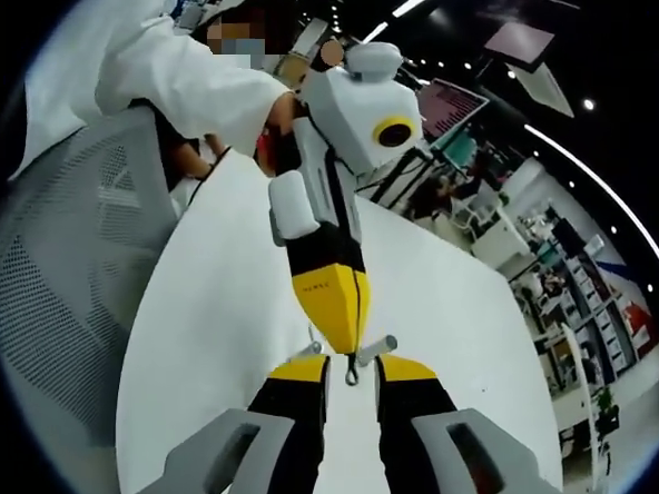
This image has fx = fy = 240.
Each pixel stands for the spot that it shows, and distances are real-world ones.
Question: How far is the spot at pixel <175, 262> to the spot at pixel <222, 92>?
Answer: Roughly 7.9 in in a straight line.

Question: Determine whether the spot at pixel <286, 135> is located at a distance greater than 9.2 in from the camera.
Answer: no

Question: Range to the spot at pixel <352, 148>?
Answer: 5.8 in, roughly.

